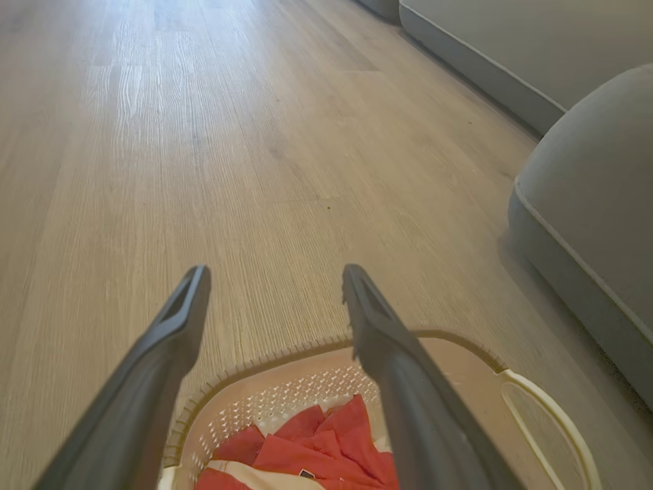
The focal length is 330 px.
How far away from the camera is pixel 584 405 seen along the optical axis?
1.590 feet

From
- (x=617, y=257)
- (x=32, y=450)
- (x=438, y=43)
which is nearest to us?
(x=32, y=450)

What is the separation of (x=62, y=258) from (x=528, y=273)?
771 millimetres

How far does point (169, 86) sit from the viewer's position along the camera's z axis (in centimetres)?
82.6

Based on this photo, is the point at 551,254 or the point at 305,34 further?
the point at 305,34

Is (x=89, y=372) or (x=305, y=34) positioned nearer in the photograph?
(x=89, y=372)

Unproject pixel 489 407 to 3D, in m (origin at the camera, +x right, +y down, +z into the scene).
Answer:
(0.149, 0.150, 0.326)

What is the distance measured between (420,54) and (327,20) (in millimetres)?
455

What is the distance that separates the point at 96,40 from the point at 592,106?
1.268 meters

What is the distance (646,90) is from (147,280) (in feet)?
2.253

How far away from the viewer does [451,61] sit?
3.965ft

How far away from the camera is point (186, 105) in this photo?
780mm

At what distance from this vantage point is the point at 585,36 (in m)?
0.808

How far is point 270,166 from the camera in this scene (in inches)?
26.99

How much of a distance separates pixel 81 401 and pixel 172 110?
2.170 ft

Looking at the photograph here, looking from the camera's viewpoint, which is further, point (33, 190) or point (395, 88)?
point (395, 88)

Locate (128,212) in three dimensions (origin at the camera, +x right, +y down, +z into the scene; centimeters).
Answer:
(-34.1, -5.6, 53.1)

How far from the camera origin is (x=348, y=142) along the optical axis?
31.60 inches

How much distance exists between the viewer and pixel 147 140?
66.5cm

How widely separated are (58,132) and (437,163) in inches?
33.57

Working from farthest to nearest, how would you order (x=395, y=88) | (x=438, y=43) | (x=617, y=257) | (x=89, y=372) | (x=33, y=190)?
(x=438, y=43) → (x=395, y=88) → (x=33, y=190) → (x=617, y=257) → (x=89, y=372)

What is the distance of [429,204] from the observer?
2.306 ft

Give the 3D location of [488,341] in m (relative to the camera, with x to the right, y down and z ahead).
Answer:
(0.233, 0.140, 0.513)
